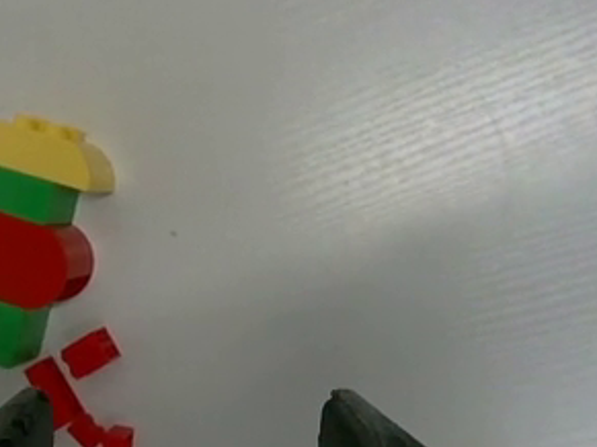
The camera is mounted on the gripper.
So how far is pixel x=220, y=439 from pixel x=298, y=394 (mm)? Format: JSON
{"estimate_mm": 42}

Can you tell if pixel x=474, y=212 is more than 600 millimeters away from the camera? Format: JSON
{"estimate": false}

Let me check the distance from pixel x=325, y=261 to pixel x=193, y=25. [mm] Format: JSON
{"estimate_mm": 118}

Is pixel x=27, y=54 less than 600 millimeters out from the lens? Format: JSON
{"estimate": true}

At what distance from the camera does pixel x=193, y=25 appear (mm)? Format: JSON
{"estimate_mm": 357}

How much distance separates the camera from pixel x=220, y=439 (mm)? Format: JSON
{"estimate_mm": 361}

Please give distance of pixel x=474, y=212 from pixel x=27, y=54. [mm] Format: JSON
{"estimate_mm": 212}

